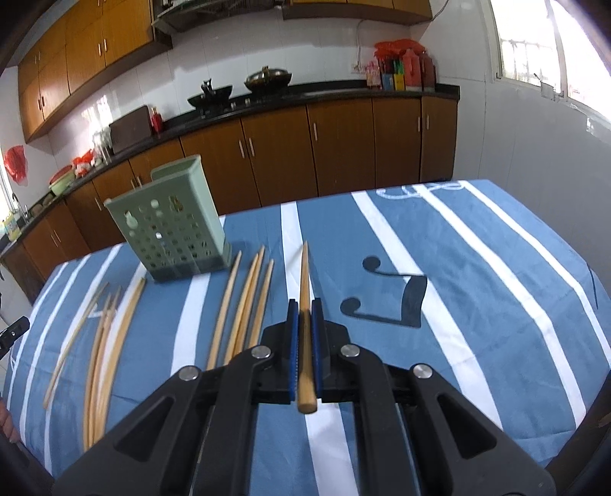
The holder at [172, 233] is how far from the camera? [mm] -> Depth: 250 mm.
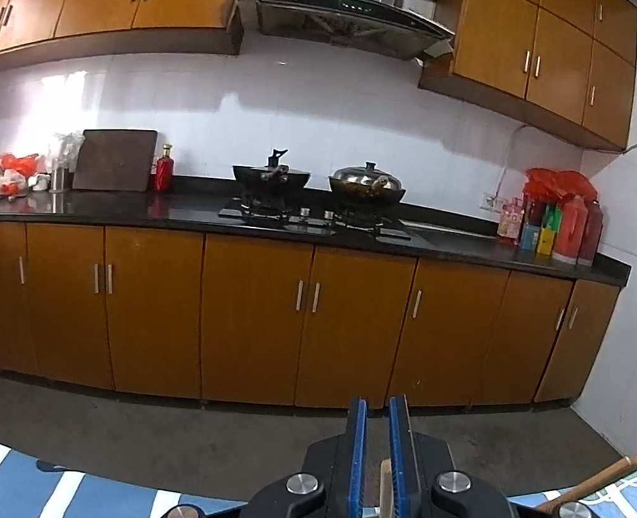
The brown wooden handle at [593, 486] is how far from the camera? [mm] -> Depth: 166 mm.
